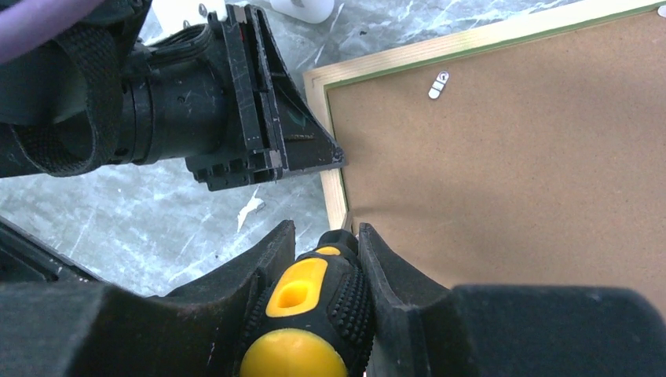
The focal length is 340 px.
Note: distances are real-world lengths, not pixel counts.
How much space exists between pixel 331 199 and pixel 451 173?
0.092 m

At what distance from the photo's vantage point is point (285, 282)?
0.090 meters

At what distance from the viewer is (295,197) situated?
11.29 inches

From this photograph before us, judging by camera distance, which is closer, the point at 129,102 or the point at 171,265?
the point at 129,102

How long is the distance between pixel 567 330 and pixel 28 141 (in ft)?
0.533

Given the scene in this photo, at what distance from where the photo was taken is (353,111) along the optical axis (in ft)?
0.887

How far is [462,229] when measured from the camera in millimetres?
250

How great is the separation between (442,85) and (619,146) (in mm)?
129

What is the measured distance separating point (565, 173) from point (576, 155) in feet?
0.049

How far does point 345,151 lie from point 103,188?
0.236 meters

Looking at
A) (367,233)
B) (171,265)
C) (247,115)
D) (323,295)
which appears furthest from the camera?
(171,265)

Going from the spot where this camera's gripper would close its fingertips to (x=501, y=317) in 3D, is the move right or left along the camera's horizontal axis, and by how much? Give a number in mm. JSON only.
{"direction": "right", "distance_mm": 21}

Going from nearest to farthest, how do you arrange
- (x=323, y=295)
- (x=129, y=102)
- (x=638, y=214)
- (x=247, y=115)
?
(x=323, y=295) < (x=129, y=102) < (x=247, y=115) < (x=638, y=214)

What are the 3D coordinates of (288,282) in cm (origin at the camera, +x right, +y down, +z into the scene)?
(-1.3, 2.5, 8.9)

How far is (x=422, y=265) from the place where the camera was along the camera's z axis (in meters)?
0.254

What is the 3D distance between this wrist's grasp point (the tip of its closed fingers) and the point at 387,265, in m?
0.058

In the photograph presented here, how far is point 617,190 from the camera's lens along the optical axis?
23.4cm

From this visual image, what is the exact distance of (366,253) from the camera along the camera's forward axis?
105mm

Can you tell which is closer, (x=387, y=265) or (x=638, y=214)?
(x=387, y=265)

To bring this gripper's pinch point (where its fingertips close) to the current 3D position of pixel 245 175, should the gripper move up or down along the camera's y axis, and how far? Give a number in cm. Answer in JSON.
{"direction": "up", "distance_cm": 2.5}

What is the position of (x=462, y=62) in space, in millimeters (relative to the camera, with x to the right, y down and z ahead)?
(94, -95, 258)

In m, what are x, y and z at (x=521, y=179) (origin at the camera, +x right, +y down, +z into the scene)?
(0.132, -0.005, 0.245)

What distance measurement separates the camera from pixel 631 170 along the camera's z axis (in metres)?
0.233

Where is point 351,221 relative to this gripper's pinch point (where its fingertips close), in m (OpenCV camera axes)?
(0.015, 0.008, 0.115)

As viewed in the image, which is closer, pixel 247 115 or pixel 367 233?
pixel 367 233

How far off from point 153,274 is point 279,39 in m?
0.238

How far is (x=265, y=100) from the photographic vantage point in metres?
0.188
